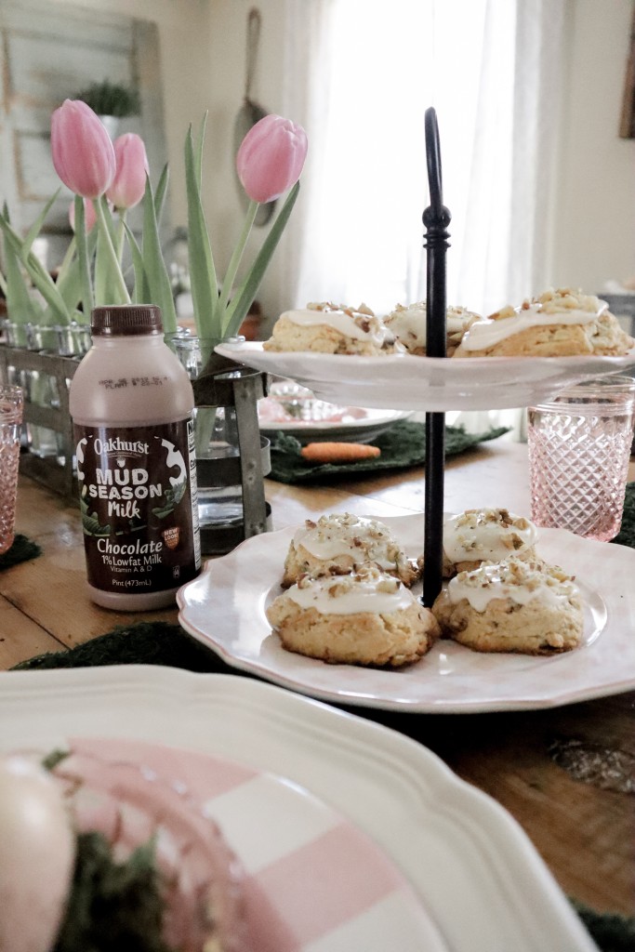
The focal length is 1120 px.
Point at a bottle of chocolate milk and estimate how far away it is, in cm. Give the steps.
Pixel: (135, 462)
Edge pixels: (126, 305), (141, 610)
Size in pixels = sqrt((141 - 126)**2 + (610 - 305)**2) = 305 px
True size ~ 18.5 cm
Distance from the camera = focal length * true size / size in pixels = 1120 * 18.5 / 305 = 67.9 cm
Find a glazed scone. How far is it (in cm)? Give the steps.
Pixel: (353, 620)
Edge pixels: (266, 612), (437, 628)
Size in pixels = sqrt((437 - 266)**2 + (628 - 612)**2) = 172 px
True size ~ 9.2 cm
Distance from the camera = focal length * true size / size in pixels = 1120 * 9.2 / 172 = 59.9 cm
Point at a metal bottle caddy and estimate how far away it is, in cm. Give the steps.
Pixel: (248, 457)
Edge pixels: (230, 360), (241, 541)
Size in pixels = sqrt((241 - 230)**2 + (541 - 360)**2) = 181 px
True size ~ 12.7 cm
Distance from the camera = focal length * true size / size in pixels = 1120 * 12.7 / 181 = 78.6 cm
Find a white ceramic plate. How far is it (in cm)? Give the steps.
Pixel: (341, 428)
Edge pixels: (261, 431), (411, 414)
Size in pixels = sqrt((411 - 261)**2 + (431 - 414)**2) = 151 px
True size ~ 15.5 cm
Distance from the camera = focal length * true size / size in pixels = 1120 * 15.5 / 151 = 115.0 cm
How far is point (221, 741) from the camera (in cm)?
50.2
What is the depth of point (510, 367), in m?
0.563
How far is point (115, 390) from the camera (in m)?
0.666
